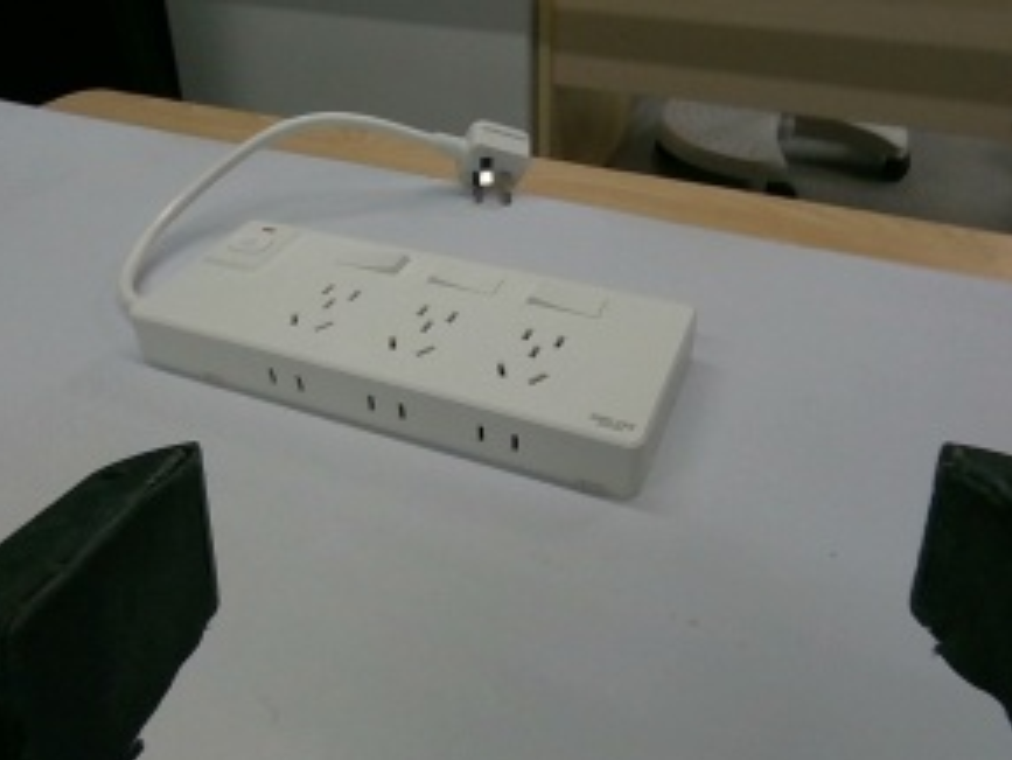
Operator: A case fits the plug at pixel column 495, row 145 snugly. Would there be room to spare if the power strip were put in it instead?
Robot: No.
Operator: Holding which one near the lens would let the robot see less of the scene, the power strip or the plug?
Robot: The power strip.
Operator: If the power strip were moved to exactly where the plug is, would it look bigger in the photo?
Robot: No.
